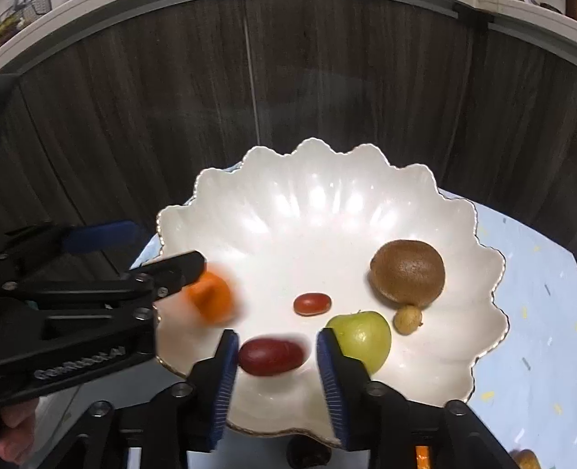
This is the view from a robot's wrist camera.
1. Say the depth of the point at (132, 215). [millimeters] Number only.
508
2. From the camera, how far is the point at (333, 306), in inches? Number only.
8.9
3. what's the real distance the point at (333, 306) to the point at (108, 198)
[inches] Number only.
18.8
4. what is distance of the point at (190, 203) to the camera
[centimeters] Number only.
24.4
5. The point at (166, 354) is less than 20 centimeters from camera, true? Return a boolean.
true
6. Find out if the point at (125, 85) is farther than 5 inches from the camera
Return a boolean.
true
